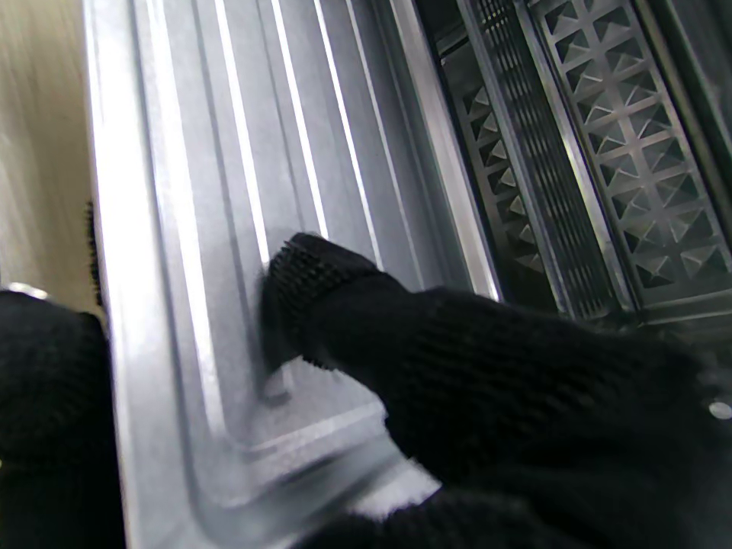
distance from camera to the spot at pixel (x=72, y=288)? About 12.3 cm.
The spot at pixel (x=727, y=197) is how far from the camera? About 22.7 cm.
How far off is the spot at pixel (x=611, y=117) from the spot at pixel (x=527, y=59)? About 6.5 cm.
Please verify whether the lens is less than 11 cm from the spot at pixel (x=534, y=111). No.
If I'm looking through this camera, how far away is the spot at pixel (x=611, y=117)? About 26.4 cm.
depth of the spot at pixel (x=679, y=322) About 25.2 cm.
